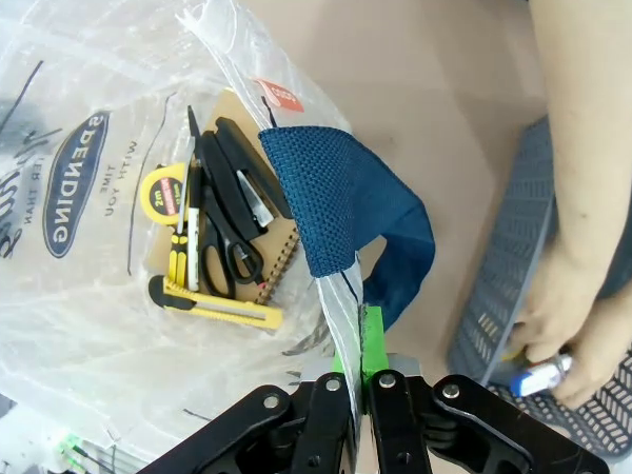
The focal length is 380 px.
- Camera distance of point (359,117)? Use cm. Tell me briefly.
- The depth of point (359,117) is 37.7 cm.
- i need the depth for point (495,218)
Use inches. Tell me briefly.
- Looking through the camera, point (495,218) is about 14.6 in away.
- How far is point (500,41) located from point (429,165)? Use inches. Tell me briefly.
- Point (500,41) and point (429,165) are 7.0 in apart.
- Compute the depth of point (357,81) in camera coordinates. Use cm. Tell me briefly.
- The estimated depth of point (357,81) from the camera is 37.4 cm.
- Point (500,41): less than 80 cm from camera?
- yes
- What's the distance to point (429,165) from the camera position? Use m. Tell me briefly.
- In camera coordinates, point (429,165) has a depth of 0.374 m.
